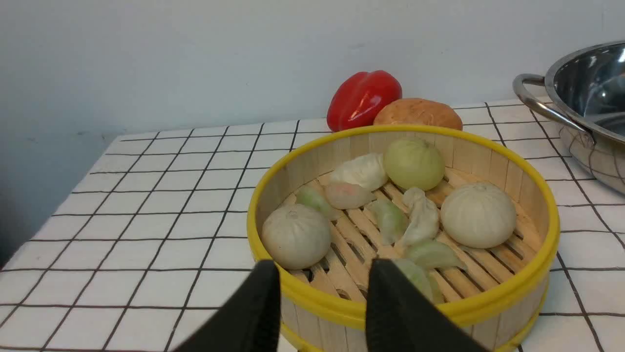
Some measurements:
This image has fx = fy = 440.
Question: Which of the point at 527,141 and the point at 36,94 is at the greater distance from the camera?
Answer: The point at 36,94 is farther.

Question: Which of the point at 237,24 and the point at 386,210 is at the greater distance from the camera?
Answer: The point at 237,24 is farther.

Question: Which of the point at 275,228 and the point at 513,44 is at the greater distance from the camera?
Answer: The point at 513,44 is farther.

